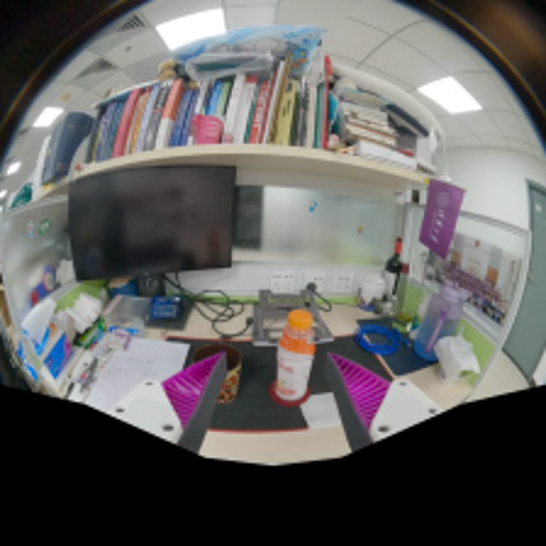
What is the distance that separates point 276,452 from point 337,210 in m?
0.723

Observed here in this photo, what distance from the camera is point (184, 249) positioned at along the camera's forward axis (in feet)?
1.958

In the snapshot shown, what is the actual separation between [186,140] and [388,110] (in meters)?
0.589

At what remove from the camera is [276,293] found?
2.305 ft

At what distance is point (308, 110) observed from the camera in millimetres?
414

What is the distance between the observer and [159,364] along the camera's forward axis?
1.365 feet

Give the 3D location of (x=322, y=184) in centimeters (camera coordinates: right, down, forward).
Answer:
(16.6, -30.0, 67.2)

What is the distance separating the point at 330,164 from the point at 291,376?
482 millimetres

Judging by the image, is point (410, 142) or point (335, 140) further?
point (410, 142)

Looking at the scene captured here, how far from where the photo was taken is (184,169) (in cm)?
51.4

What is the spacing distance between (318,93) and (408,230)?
0.583 meters

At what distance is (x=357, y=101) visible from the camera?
0.428m

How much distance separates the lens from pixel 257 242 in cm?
72.5

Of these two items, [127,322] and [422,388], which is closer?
[422,388]

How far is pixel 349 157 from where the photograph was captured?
42.5 centimetres

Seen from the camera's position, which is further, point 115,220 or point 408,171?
point 115,220

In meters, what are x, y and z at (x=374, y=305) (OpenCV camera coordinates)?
(0.358, 0.122, 0.700)

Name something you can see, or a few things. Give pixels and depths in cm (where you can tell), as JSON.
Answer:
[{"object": "monitor", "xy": [152, 220], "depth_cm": 52.5}, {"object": "shelf", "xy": [244, 162]}, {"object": "bottle cables", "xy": [225, 313]}, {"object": "desk", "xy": [269, 444], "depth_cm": 27.5}]
